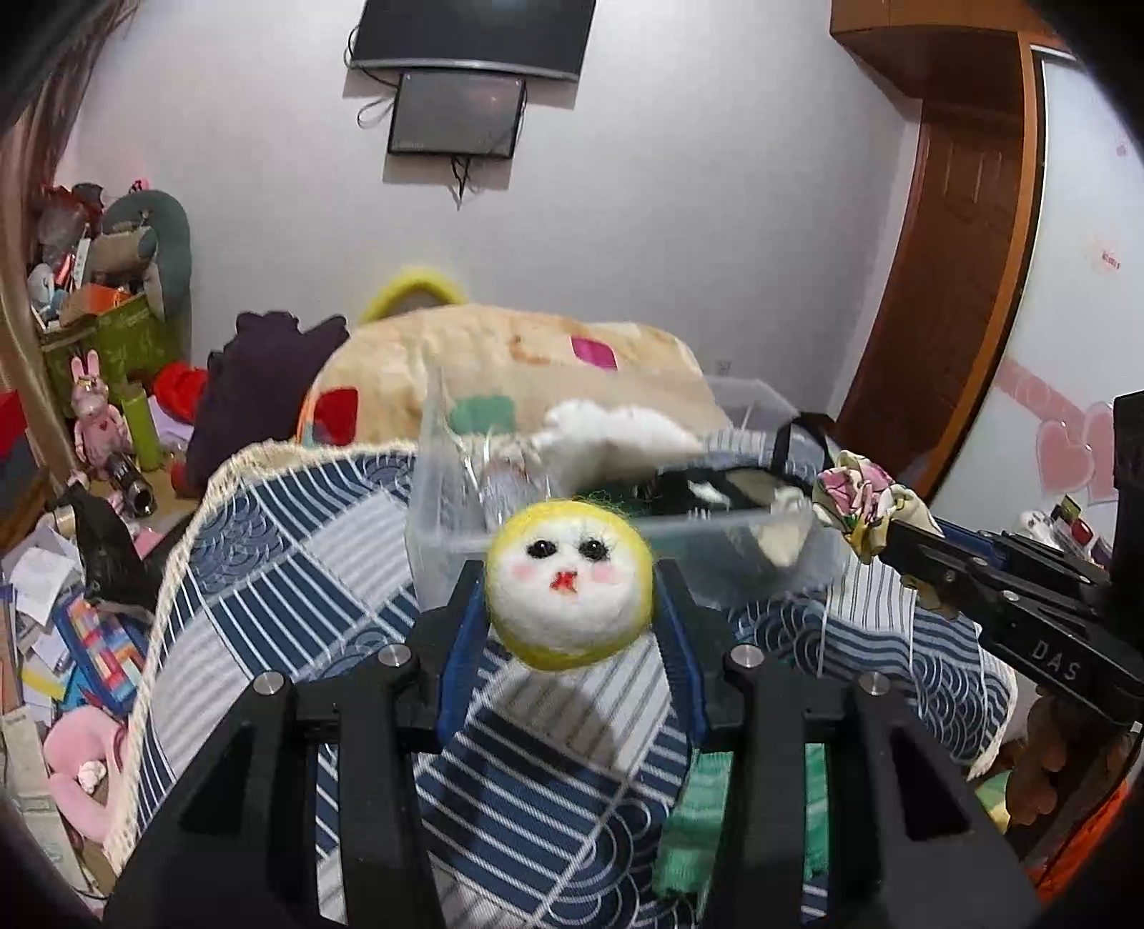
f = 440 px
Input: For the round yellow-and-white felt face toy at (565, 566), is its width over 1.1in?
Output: yes
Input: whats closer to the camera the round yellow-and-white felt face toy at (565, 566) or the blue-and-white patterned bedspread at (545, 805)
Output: round yellow-and-white felt face toy
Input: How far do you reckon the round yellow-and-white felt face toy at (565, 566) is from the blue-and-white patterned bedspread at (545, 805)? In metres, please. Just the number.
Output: 0.116
